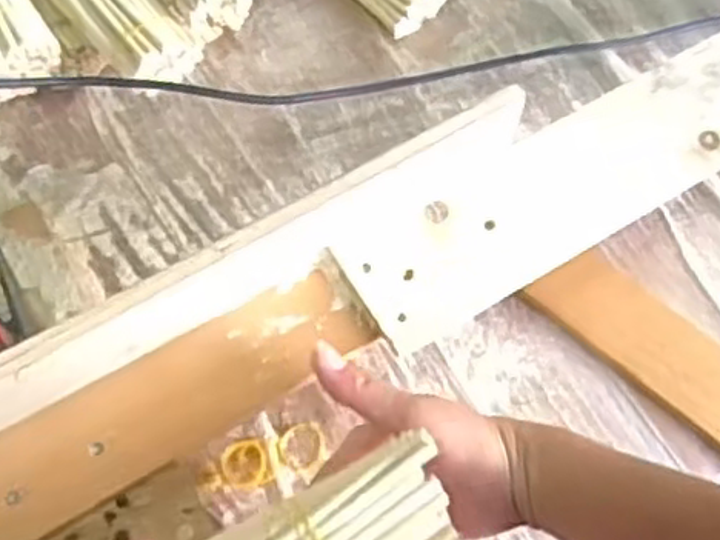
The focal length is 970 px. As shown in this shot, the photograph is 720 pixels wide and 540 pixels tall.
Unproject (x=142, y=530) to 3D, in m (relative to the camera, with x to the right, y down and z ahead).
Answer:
(-0.113, 0.134, 0.515)

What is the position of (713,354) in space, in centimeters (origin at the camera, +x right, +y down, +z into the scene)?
(24.8, 5.8, 69.1)

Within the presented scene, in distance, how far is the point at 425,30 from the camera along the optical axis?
2.602ft

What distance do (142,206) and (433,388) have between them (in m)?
0.251

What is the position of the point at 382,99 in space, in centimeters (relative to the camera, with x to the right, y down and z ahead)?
(1.8, -13.7, 76.3)

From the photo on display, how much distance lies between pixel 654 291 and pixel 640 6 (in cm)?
26.3

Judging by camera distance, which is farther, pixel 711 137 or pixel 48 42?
pixel 48 42

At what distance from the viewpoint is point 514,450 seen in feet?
1.626

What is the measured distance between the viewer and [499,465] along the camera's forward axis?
491mm

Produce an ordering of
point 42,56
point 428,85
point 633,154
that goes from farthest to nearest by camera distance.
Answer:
point 428,85 → point 42,56 → point 633,154

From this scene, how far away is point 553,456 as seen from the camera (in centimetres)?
48.8

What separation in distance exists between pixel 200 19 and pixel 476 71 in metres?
0.232

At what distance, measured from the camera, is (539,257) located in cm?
57.6

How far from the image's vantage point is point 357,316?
55.2 centimetres

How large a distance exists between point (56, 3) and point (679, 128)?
0.450 metres

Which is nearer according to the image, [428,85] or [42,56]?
[42,56]

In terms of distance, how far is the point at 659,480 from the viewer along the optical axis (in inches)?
18.07

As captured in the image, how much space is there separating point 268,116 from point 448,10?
184mm

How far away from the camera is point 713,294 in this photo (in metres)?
0.716

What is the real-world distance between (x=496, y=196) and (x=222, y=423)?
0.207 meters

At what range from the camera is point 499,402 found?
0.678m

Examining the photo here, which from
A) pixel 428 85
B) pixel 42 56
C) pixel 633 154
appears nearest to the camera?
pixel 633 154

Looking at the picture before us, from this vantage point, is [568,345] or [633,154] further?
[568,345]
